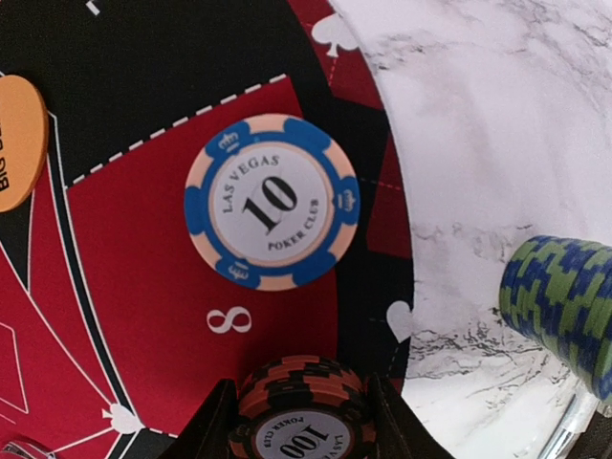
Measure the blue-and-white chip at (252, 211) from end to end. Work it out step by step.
True span ≈ 4.0 cm
Edge pixels: (193, 242), (350, 163)
Span in the image = √((350 − 193)² + (242 − 163)²) = 176 px
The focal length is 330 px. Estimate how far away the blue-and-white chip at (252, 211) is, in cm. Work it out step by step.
Depth = focal length × true span ÷ span in the image = 330 × 4.0 ÷ 176 = 7.5 cm
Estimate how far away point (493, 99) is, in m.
0.096
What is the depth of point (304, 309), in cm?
9.7
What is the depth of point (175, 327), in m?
0.096
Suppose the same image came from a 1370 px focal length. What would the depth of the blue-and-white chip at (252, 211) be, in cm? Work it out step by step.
Depth = focal length × true span ÷ span in the image = 1370 × 4.0 ÷ 176 = 31.1 cm
